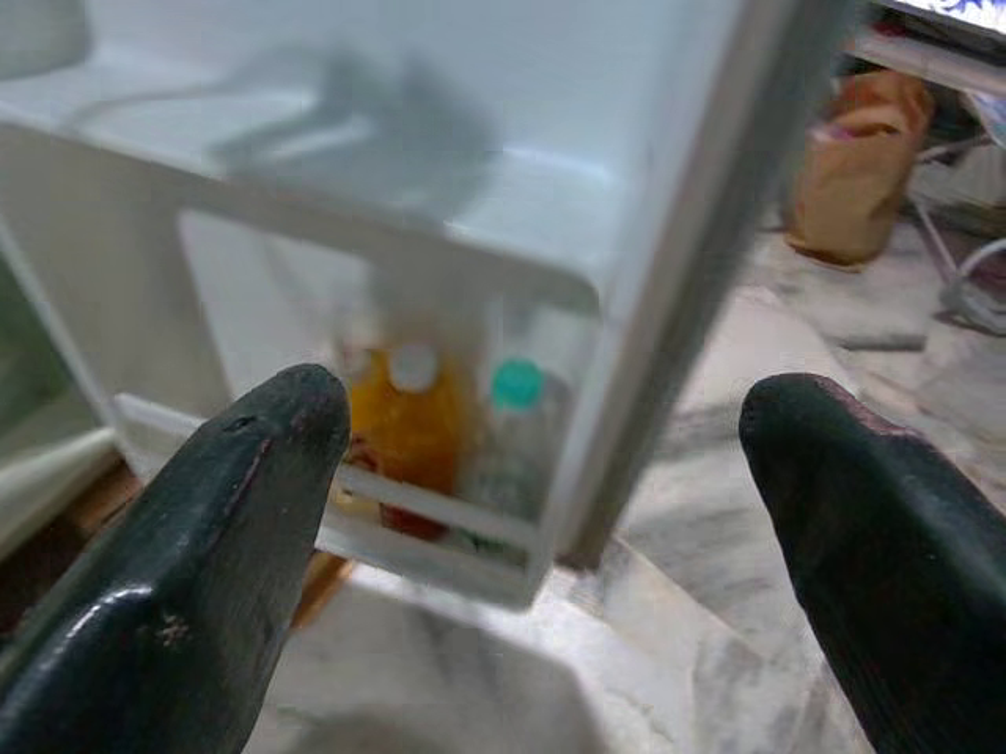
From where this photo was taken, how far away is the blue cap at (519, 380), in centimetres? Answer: 37.2 centimetres
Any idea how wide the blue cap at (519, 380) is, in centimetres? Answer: 3.0 centimetres
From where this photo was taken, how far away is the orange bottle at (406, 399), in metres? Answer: 0.400 metres
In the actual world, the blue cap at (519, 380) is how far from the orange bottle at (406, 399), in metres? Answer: 0.077 metres
